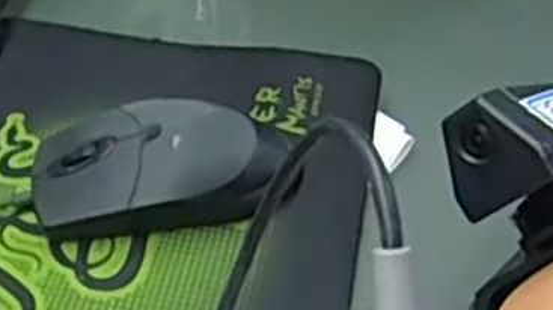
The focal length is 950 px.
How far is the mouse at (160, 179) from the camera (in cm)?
40.8
